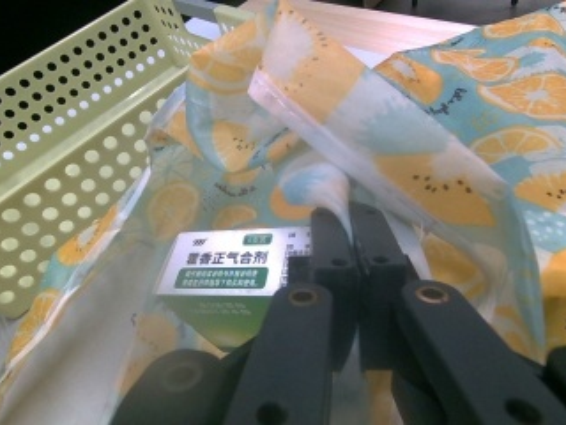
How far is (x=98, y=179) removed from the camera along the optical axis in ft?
0.91

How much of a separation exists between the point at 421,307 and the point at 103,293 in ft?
0.84

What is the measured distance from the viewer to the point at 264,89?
0.383 ft

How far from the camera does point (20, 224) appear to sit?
0.846 ft

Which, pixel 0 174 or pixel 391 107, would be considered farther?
pixel 0 174

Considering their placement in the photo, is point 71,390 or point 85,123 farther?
point 85,123

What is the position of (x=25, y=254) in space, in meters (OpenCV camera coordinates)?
(-0.173, 0.028, 0.270)

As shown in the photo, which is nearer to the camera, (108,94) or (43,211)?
(43,211)

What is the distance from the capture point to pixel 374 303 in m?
0.08

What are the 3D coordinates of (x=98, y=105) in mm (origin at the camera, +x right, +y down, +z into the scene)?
(-204, -119, 440)

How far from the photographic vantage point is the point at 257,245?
118mm

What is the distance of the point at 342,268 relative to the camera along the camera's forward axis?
0.08 m

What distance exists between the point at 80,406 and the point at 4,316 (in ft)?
0.39

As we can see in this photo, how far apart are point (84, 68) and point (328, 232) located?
427 millimetres

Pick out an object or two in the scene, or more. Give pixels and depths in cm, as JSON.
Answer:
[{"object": "basket", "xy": [22, 133], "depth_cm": 41.1}, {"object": "box", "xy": [218, 266], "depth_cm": 11.7}]

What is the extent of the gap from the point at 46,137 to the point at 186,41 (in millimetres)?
180

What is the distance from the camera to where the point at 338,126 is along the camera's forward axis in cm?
11.2

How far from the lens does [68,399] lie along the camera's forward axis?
23.6 cm
